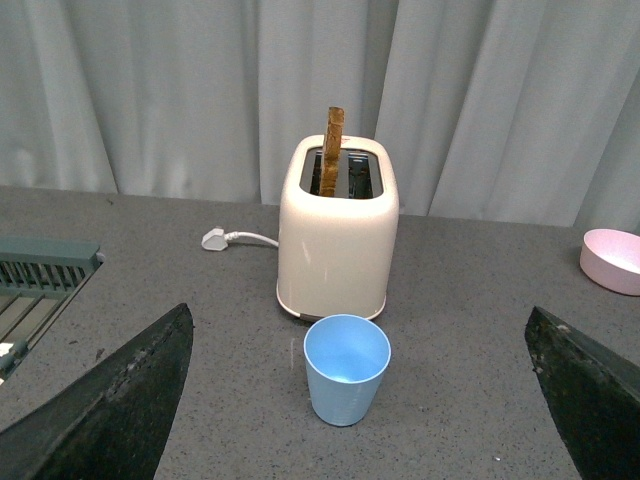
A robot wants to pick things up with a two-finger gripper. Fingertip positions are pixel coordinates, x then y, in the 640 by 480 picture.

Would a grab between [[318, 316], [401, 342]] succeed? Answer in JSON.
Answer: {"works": false, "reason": "slips"}

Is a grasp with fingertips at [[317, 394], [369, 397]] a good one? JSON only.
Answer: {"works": false, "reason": "too_narrow"}

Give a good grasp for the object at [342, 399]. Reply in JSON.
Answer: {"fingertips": [[296, 356], [393, 371]]}

